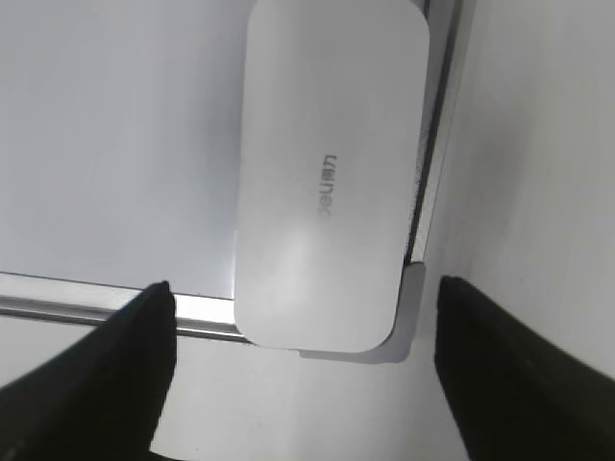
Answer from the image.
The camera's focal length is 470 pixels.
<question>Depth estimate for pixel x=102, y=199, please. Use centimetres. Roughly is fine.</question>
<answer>21 centimetres from the camera.</answer>
